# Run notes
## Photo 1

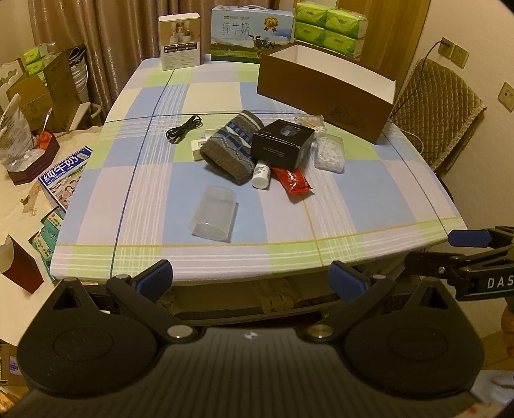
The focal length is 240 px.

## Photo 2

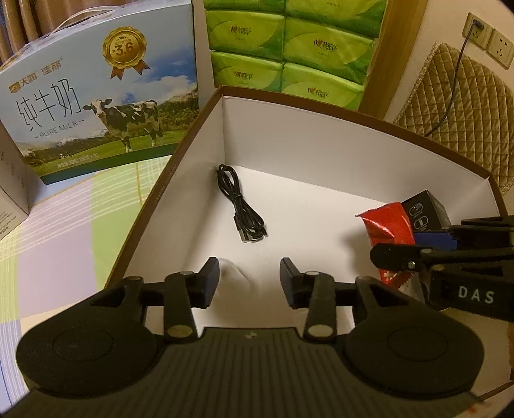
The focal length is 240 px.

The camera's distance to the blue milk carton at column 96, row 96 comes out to 205 millimetres.
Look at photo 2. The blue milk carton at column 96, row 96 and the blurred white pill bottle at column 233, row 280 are 250 millimetres apart.
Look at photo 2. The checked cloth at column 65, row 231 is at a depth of 241 millimetres.
